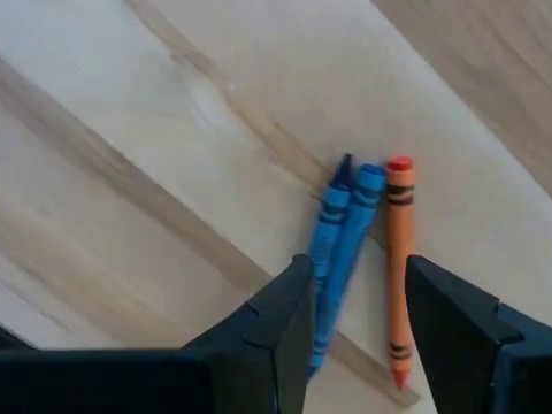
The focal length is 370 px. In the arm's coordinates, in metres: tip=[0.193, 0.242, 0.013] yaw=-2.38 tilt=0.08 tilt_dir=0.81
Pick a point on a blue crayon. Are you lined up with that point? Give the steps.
Blue crayon: at (373, 174)
Going straight down, the gripper lands at: (366, 246)
Gap right in the picture ≈ 0.001 m
Gap up in the picture ≈ 0.024 m
Picture right, in the arm's axes = (cos(yaw), sin(yaw)) = (cos(-2.38), sin(-2.38)) = (-0.724, -0.690)
Picture up, in the arm's axes = (-sin(yaw), cos(yaw)) = (0.690, -0.724)
Move = gap right · picture right + gap up · picture up = 0.001 · (-0.724, -0.690) + 0.024 · (0.690, -0.724) = (0.016, -0.018) m
Goal = tip + move = (0.193, 0.242) + (0.016, -0.018) = (0.209, 0.224) m
Length of the move = √(0.016² + (-0.018)²) = 0.024 m
Lined up (within 0.02 m)? 0.024 ≥ 0.02, so no
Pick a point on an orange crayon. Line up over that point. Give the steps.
Orange crayon: at (400, 174)
Going straight down, the gripper lands at: (366, 246)
Gap right in the picture ≈ 0.010 m
Gap up in the picture ≈ 0.024 m
Picture right, in the arm's axes = (cos(yaw), sin(yaw)) = (cos(-2.38), sin(-2.38)) = (-0.724, -0.690)
Picture up, in the arm's axes = (-sin(yaw), cos(yaw)) = (0.690, -0.724)
Move = gap right · picture right + gap up · picture up = 0.010 · (-0.724, -0.690) + 0.024 · (0.690, -0.724) = (0.009, -0.024) m
Goal = tip + move = (0.193, 0.242) + (0.009, -0.024) = (0.202, 0.218) m
Length of the move = √(0.009² + (-0.024)²) = 0.026 m
Already lined up (within 0.02 m)? 0.026 ≥ 0.02, so no
